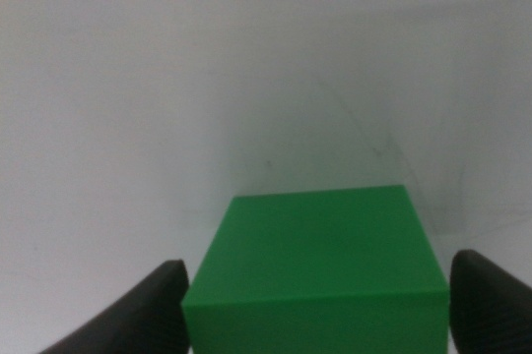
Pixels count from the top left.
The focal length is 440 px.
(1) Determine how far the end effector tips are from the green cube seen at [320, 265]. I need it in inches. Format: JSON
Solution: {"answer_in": 0.8}
